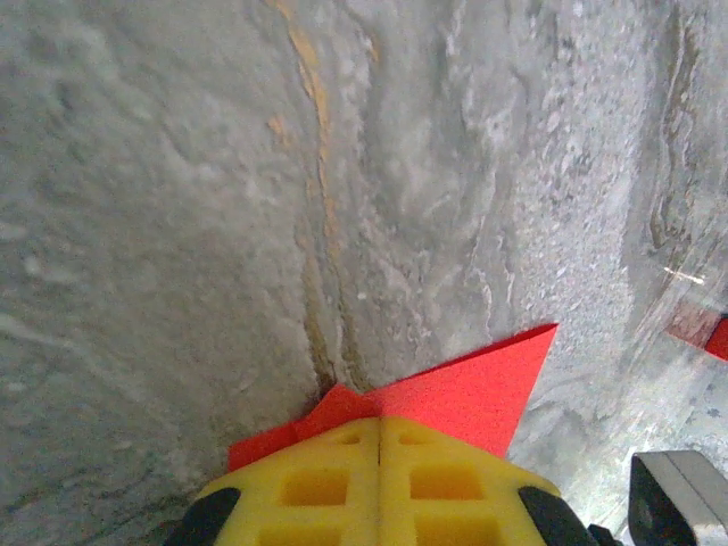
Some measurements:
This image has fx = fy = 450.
**Question:** How far does the spot at pixel (543, 30) lie from the point of view of this shot? [mm] Digits only.
**Answer:** 74

**Question:** How far does the spot at pixel (139, 407) lie from the point of view of this shot? [mm] Digits only.
**Answer:** 57

**Question:** How far does the folded red paper at (478, 393) lie from the point of view of this shot? [mm] Digits only.
**Answer:** 116

**Question:** How far does the spot at pixel (620, 315) lie from the point of view of this shot? [mm] Digits only.
**Answer:** 170

**Question:** How far does the spot at pixel (90, 476) lie from the point of view of this shot? [mm] Digits only.
**Answer:** 56

**Question:** How far does the spot at pixel (631, 149) lie from the point of view of this shot? [mm] Digits only.
**Answer:** 115

**Question:** Please estimate how far the folded red paper at (478, 393) lies from the spot at pixel (620, 315). [mm] Digits only.
**Answer:** 88

